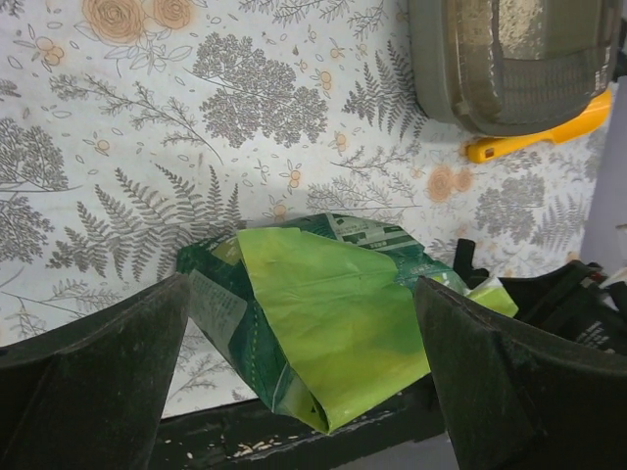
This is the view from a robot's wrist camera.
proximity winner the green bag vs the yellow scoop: The green bag.
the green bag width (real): 0.114 m.
